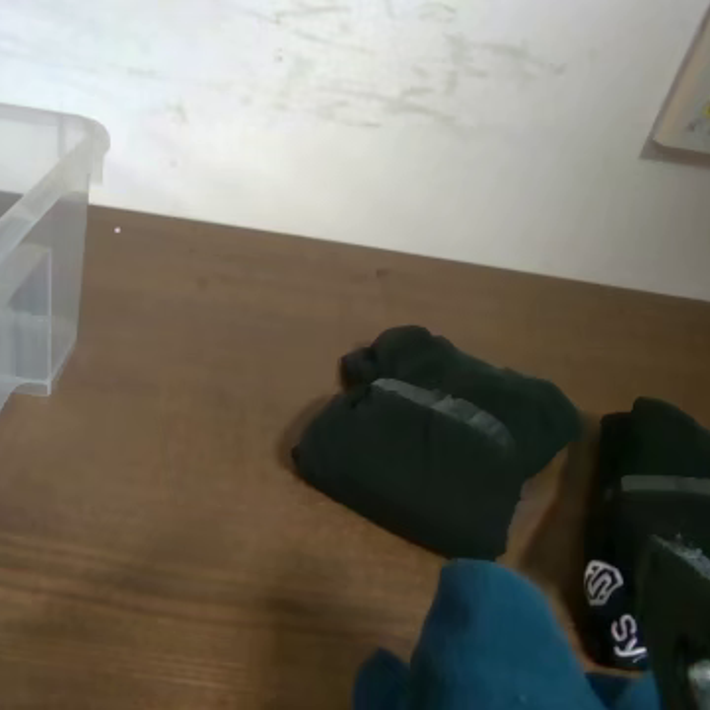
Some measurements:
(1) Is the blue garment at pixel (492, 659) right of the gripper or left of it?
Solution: right
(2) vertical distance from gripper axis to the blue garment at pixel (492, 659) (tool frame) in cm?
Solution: 6.2 down
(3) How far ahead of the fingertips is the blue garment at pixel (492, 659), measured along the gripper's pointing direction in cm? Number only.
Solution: 3.9
